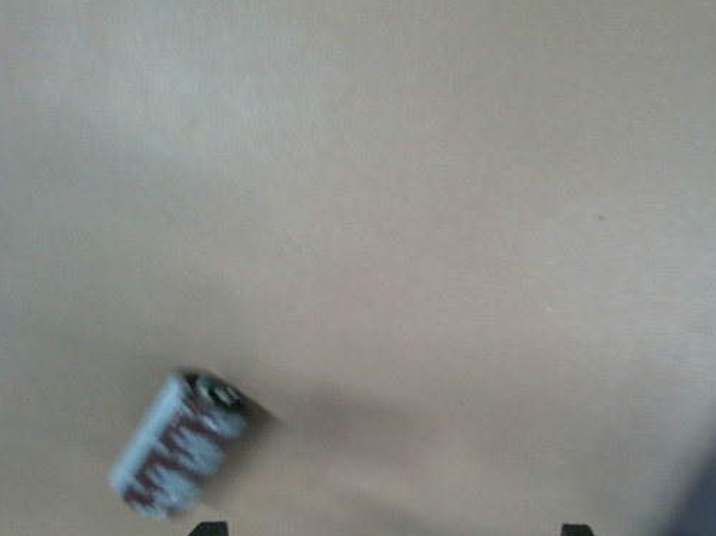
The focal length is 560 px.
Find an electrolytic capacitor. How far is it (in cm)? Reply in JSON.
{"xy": [182, 441], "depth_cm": 19.2}
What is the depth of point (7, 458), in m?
0.22
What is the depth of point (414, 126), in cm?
20.4
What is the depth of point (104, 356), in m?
0.21
